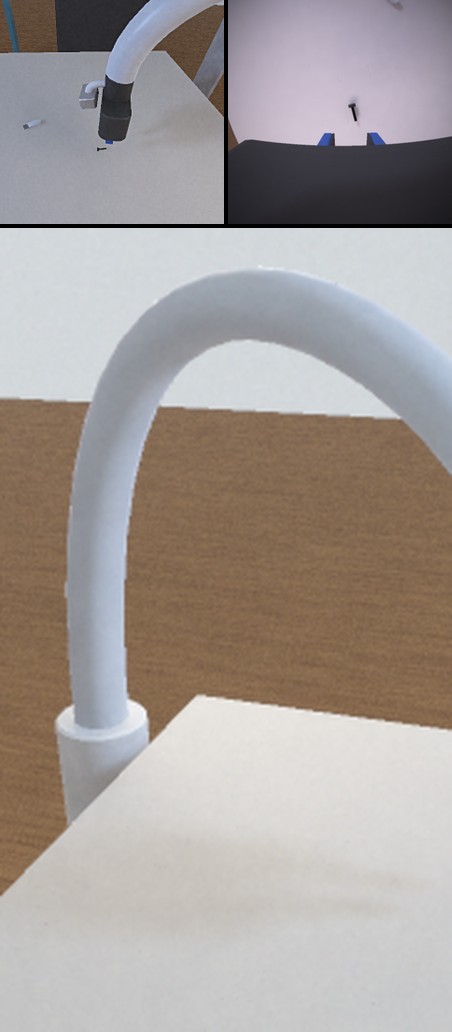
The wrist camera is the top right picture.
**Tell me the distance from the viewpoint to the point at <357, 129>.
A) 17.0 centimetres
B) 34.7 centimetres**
A

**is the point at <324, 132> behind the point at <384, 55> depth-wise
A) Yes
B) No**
A

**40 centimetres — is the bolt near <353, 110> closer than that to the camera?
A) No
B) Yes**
B

